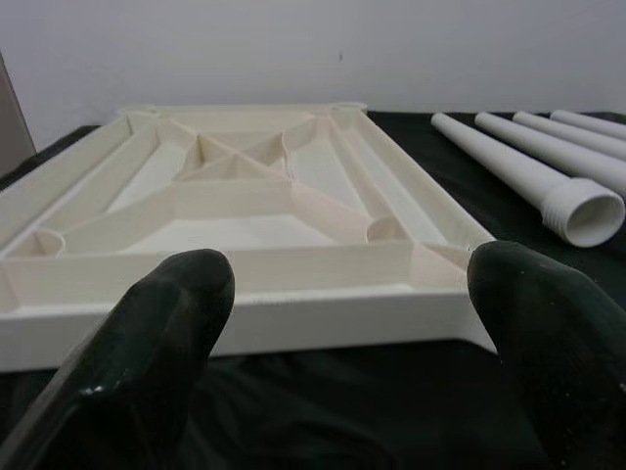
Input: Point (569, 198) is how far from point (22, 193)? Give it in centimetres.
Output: about 44.0 cm
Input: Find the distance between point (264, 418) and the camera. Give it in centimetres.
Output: about 18.9 cm
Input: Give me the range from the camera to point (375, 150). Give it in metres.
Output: about 0.500 m
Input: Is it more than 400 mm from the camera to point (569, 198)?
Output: no
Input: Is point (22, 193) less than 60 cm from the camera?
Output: yes
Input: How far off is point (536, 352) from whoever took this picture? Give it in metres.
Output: about 0.073 m
